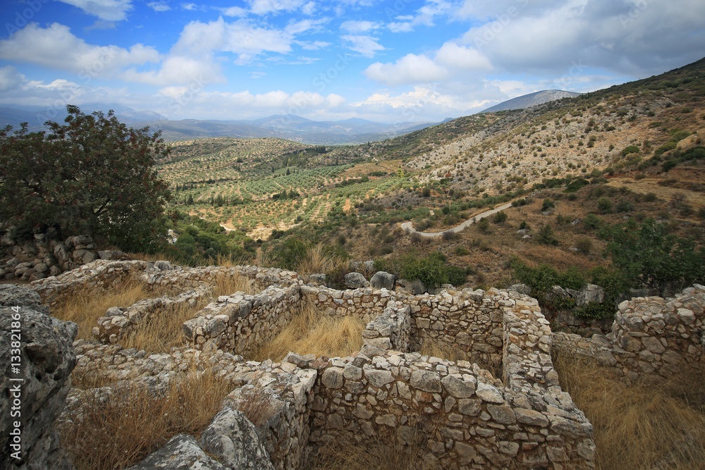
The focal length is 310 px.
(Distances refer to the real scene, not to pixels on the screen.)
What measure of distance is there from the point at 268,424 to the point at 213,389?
0.77 m

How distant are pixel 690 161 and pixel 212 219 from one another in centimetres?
4659

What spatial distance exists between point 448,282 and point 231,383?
355 inches

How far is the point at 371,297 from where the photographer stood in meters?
7.28

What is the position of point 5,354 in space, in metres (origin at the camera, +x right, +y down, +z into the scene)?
(-2.06, 0.71, 1.83)

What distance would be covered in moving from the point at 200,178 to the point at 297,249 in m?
77.6

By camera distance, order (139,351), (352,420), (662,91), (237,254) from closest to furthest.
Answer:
(352,420)
(139,351)
(237,254)
(662,91)

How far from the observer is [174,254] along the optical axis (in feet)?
41.0

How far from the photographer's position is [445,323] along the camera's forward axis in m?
6.73

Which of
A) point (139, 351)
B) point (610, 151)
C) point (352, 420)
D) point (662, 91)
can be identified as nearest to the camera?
point (352, 420)

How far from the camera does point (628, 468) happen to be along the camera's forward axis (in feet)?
12.0

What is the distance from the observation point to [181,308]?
6.48 metres

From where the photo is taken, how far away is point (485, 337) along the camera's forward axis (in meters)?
6.50

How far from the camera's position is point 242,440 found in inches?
107

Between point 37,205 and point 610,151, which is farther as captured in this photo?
point 610,151

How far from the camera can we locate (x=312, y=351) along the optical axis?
557cm

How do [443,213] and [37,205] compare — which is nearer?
[37,205]

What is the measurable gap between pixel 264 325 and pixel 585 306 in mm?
8072

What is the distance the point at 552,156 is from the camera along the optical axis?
3522 centimetres

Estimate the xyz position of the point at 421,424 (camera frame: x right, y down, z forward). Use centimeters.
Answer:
(88, 241, 392)

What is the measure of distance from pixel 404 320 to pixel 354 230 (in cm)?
1892

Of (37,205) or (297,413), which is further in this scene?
(37,205)

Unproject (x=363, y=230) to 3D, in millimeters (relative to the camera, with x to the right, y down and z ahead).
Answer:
(862, -334, 24312)
